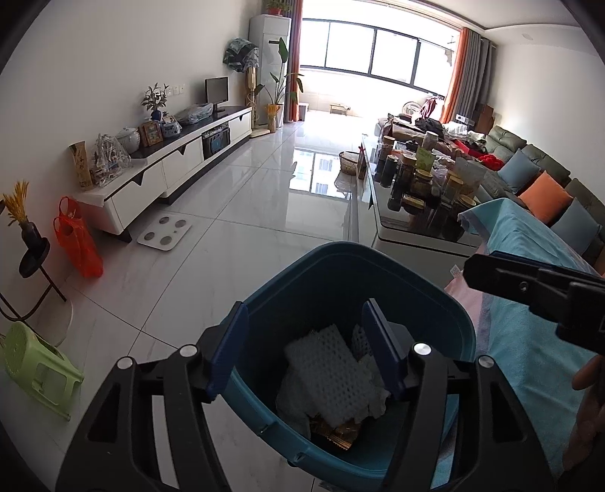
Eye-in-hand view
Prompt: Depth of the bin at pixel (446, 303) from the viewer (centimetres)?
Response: 19.6

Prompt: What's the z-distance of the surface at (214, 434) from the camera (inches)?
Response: 19.7

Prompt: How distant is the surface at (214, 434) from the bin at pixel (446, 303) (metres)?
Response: 0.745

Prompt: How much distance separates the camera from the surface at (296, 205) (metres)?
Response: 1.540

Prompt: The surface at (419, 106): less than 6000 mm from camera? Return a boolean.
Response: true

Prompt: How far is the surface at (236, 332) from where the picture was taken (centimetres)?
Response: 9.3

